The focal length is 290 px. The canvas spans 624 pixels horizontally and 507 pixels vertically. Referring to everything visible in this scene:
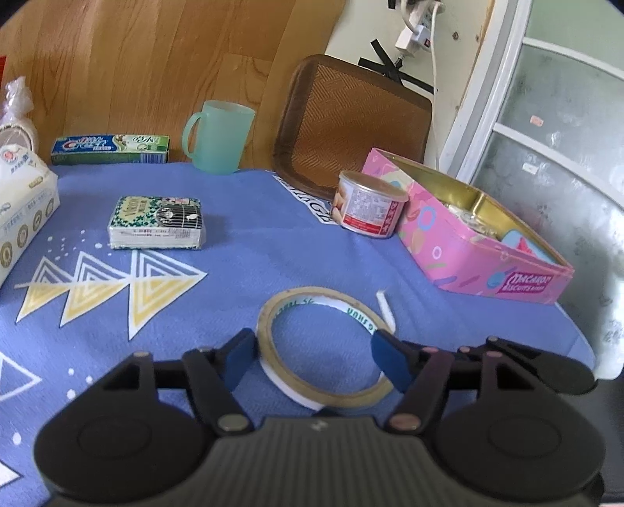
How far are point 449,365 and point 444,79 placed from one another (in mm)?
722

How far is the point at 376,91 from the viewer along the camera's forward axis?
1.585 ft

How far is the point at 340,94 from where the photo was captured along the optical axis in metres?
0.46

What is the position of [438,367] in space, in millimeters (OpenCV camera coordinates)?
(40, 33, 88)

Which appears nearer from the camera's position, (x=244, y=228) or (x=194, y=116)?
(x=244, y=228)

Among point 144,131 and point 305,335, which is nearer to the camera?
point 305,335

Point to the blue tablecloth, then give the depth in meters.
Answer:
(250, 250), 0.235 meters

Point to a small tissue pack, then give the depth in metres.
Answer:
(156, 222), 0.190 metres

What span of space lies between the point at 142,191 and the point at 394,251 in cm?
29.0

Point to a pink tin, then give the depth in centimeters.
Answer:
(480, 250), 25.3 centimeters

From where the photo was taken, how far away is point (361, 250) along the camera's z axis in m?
0.29

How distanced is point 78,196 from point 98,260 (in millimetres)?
133

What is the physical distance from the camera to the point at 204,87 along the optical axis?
38.4 cm

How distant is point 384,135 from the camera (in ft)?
1.79

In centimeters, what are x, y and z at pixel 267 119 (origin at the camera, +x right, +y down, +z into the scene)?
(-9.2, -26.5, 46.7)

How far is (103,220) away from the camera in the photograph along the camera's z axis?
8.09 inches

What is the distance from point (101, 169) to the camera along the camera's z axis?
0.967 feet

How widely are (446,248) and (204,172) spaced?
325mm

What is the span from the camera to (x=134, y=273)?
0.559 feet

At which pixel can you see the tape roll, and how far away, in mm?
(326, 347), 174 mm

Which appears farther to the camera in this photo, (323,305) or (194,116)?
(194,116)
